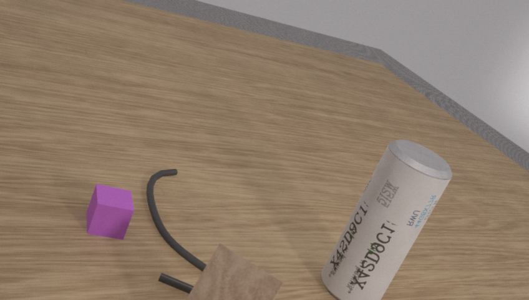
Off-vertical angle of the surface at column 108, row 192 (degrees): 90°
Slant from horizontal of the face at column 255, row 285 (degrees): 61°
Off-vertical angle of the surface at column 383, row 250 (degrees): 0°
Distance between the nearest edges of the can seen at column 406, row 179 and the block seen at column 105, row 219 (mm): 166mm
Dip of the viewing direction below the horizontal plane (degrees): 22°
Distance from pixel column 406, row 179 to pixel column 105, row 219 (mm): 221mm
